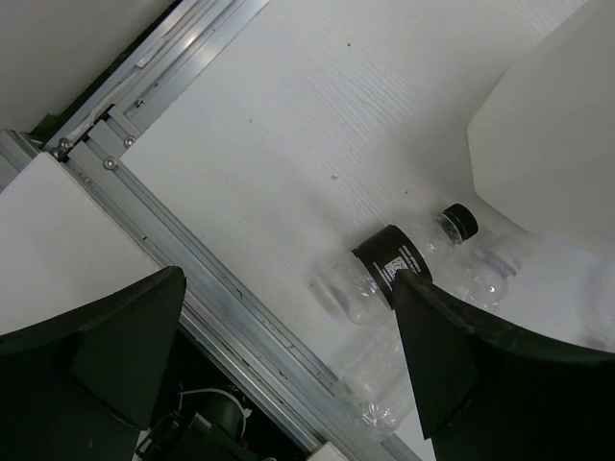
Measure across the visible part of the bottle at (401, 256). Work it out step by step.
True span ≈ 14.9 cm
Endpoints: (334, 306), (467, 209)
Apparent span = sqrt((467 - 334)^2 + (306 - 209)^2) = 165 px
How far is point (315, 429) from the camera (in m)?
0.381
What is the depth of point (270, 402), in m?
0.377
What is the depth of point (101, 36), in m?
0.346
